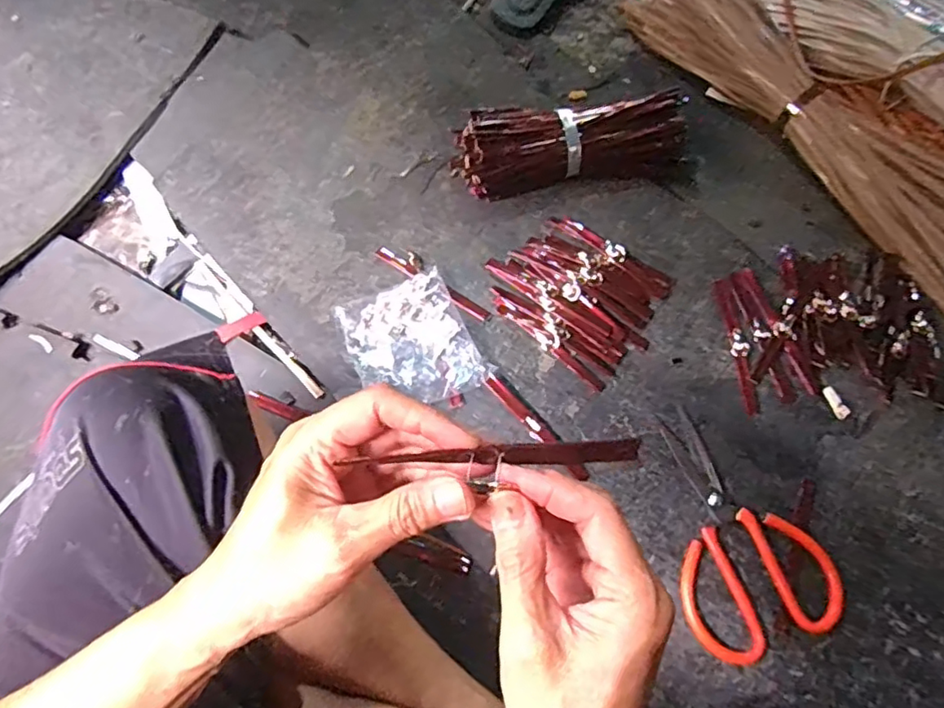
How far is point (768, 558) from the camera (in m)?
0.542
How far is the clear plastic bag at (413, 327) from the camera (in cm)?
61.2
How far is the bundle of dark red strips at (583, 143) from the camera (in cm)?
67.0
